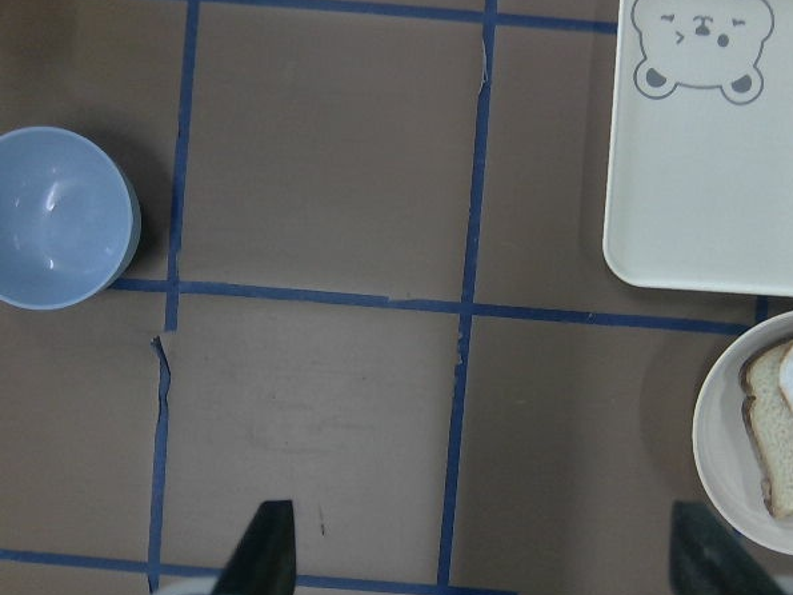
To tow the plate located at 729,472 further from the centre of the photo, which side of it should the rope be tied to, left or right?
right

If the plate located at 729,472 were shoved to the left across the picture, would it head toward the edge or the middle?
the middle

